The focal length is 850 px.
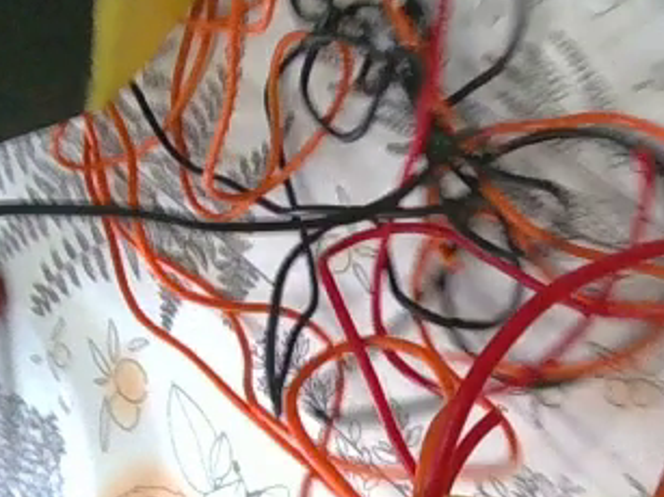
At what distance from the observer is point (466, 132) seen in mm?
157

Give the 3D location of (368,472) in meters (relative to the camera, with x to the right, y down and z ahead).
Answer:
(0.008, 0.045, 0.173)

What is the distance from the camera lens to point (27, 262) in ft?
0.746

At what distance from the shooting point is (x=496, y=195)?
15.4 cm

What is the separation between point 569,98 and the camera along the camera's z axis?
0.479ft

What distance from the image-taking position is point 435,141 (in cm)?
16.1

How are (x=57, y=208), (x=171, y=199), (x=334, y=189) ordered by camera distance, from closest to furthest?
(x=334, y=189) → (x=171, y=199) → (x=57, y=208)

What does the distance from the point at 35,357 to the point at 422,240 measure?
4.65 inches

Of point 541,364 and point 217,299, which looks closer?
point 541,364

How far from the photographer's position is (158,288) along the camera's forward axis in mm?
202

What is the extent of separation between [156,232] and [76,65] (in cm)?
5.1

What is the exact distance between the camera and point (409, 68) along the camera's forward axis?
0.534 feet

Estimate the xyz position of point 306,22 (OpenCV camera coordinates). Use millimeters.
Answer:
(-5, -47, 176)

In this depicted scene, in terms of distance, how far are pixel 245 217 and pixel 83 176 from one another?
0.169 ft

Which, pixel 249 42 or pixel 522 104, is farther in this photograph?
pixel 249 42

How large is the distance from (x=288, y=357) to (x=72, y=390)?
69 mm

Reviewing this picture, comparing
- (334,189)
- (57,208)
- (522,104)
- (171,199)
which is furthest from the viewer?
(57,208)

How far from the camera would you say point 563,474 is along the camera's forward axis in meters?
0.151

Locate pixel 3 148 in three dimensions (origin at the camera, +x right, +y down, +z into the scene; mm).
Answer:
(-86, -27, 231)

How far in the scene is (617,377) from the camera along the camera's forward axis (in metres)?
0.144

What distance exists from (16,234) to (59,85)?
7.8 cm

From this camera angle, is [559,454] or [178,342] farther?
[178,342]

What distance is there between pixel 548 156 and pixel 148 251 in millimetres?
100
